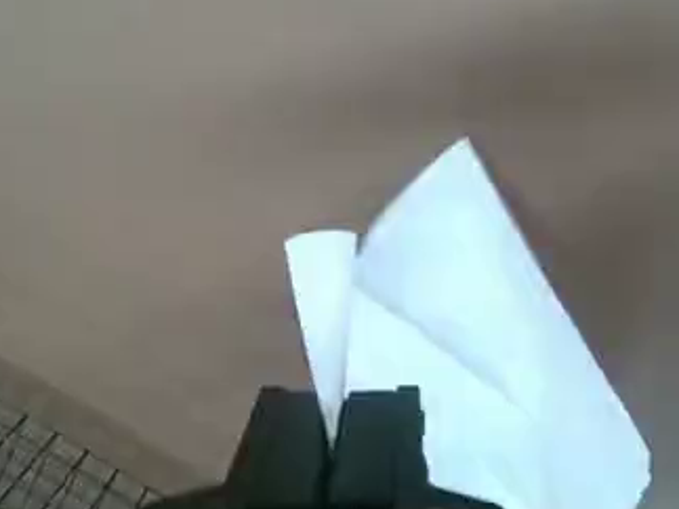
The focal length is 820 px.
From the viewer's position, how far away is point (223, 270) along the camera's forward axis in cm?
28.2

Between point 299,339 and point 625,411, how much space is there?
4.40 inches

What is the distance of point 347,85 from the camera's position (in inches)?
9.71

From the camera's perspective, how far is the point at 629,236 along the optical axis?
24.7 centimetres

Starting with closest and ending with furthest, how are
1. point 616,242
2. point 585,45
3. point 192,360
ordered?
point 585,45 < point 616,242 < point 192,360

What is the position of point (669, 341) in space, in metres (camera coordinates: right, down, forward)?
(0.106, 0.028, 0.258)

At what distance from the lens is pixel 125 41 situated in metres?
0.257

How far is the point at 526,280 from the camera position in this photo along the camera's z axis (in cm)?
25.5

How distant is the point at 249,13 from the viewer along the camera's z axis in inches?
9.63

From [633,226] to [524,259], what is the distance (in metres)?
0.035

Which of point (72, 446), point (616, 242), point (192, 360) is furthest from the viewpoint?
point (72, 446)

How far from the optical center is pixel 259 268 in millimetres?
279

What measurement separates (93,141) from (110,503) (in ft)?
0.482

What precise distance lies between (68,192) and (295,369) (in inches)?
3.90

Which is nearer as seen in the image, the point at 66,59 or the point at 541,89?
the point at 541,89

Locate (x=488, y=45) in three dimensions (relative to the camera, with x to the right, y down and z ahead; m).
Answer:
(0.044, -0.061, 0.233)

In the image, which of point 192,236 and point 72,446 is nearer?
point 192,236

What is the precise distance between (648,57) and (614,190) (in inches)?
1.62

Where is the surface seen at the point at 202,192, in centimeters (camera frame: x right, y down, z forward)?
(-4.5, -2.1, 27.2)

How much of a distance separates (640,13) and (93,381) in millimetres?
229

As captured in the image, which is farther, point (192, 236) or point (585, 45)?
point (192, 236)

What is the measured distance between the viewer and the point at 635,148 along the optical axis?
236 millimetres

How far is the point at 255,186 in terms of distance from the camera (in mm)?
267
